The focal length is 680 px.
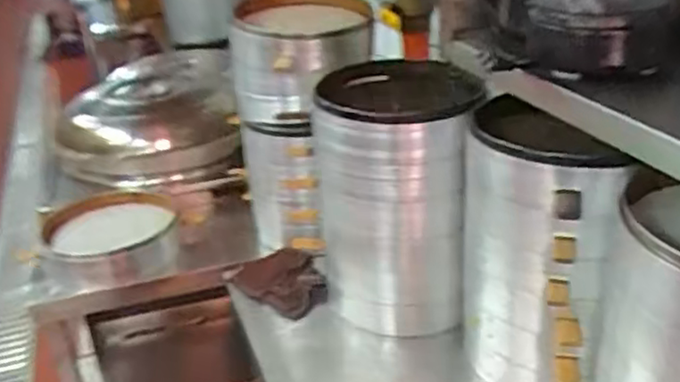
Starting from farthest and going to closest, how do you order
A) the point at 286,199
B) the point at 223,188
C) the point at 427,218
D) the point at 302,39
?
the point at 223,188
the point at 286,199
the point at 302,39
the point at 427,218

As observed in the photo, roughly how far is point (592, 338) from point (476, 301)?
0.164 m

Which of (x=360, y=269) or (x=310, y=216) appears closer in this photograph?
(x=360, y=269)

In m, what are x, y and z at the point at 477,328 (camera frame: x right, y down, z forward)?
(0.204, 0.203, 1.012)

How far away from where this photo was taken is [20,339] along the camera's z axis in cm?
244.5

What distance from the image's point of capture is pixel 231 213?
1.554 m

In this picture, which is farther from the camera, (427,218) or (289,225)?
(289,225)

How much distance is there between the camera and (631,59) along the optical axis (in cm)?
74.9

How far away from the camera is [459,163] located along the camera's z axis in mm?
993

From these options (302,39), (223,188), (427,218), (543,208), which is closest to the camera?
(543,208)

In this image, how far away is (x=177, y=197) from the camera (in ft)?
5.186

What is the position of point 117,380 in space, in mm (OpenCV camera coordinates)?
(-546, 465, 1675)

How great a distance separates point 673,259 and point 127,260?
1.041 metres

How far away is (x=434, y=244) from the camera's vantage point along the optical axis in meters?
1.058

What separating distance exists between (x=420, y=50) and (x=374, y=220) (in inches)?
17.67

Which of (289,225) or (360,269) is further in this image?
(289,225)

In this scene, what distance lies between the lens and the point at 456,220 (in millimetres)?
1023

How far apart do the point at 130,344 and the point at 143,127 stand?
55.0 centimetres

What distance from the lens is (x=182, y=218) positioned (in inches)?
59.08

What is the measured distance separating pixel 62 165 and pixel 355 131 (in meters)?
0.921

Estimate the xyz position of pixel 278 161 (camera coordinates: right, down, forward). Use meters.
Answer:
(-0.114, -0.054, 1.270)

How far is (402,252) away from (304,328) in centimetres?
26.3

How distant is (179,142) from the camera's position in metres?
1.577
